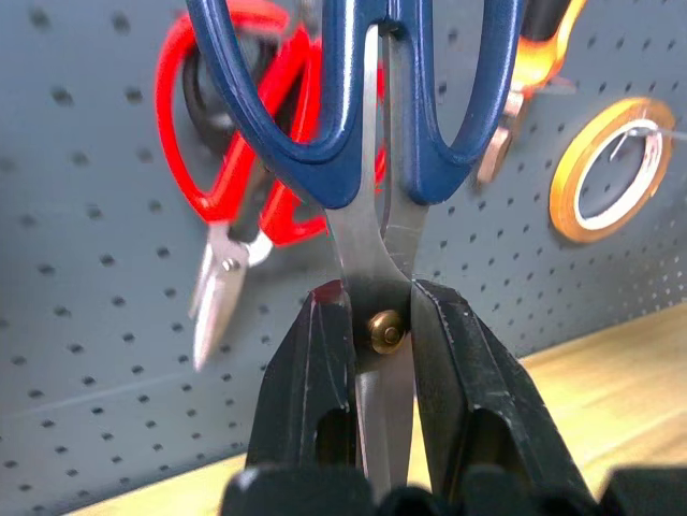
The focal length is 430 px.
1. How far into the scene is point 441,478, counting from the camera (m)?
0.074
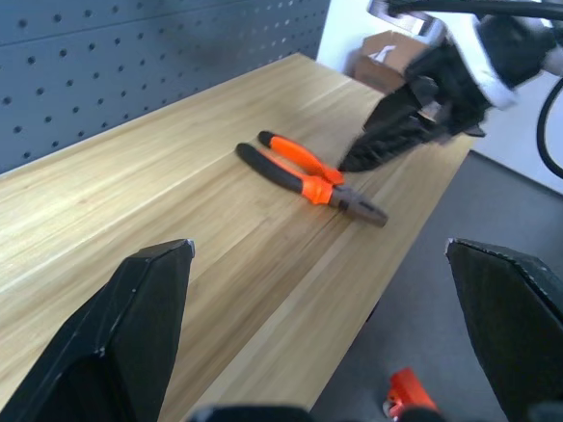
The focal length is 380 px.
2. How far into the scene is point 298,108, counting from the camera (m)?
0.468
